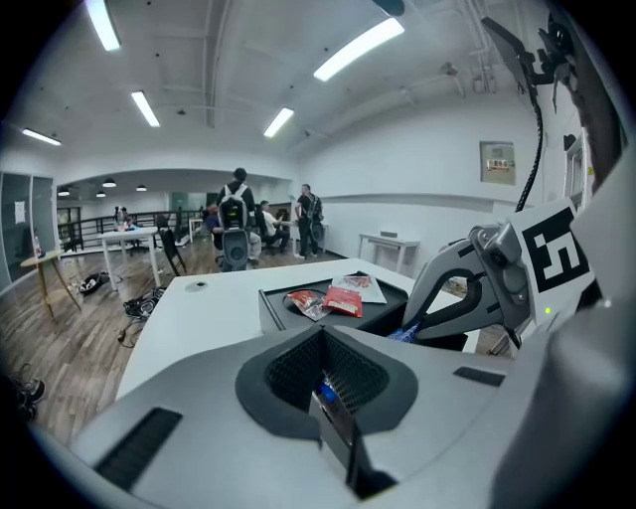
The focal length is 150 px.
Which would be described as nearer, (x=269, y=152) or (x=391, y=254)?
(x=391, y=254)

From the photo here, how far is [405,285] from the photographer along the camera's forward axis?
481 millimetres

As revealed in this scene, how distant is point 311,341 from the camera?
91 millimetres

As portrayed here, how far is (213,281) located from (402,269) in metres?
2.540

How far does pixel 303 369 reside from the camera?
75 millimetres

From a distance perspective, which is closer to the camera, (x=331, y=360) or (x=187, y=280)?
(x=331, y=360)

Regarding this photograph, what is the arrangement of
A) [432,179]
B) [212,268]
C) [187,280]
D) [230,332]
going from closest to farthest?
[230,332] < [187,280] < [432,179] < [212,268]

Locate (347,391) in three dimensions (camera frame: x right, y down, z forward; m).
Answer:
(0.016, 0.080, 0.068)

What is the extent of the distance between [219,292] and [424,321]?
17.05 inches

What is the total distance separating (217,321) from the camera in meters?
0.248

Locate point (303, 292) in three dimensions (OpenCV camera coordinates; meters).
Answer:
(-0.027, 0.067, 0.246)

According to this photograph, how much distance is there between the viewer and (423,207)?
1.907 metres

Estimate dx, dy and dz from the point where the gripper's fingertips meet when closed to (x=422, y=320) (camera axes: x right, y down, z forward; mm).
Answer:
(105, 21, 28)

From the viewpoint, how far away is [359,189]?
2.783 metres

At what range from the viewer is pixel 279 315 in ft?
0.630

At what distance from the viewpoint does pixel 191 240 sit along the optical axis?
11.875ft

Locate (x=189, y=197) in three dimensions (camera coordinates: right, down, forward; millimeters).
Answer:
(-3670, -1572, 3314)

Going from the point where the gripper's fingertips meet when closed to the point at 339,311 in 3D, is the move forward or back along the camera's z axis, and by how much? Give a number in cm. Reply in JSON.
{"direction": "forward", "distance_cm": 10.2}

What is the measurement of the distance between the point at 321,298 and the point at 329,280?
84mm

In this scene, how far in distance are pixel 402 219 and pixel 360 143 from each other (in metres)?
1.769

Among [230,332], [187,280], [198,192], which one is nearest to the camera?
[230,332]

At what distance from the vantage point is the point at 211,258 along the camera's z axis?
2.676 metres

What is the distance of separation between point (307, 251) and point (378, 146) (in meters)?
2.548

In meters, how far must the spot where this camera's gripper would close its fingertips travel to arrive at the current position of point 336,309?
0.106

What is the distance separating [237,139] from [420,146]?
4.256 m

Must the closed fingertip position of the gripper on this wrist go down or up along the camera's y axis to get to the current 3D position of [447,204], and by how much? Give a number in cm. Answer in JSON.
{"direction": "up", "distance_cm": 71.7}

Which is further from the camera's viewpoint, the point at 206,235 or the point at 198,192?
the point at 206,235
